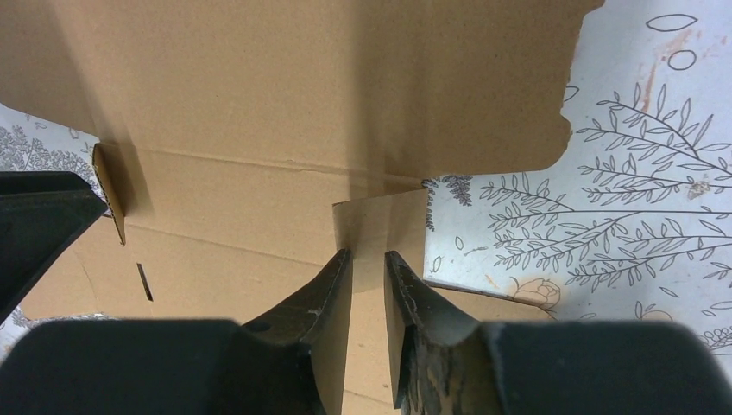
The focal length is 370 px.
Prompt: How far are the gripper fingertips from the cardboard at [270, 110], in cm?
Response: The gap between the jaw tips and the cardboard at [270, 110] is about 7.3 cm.

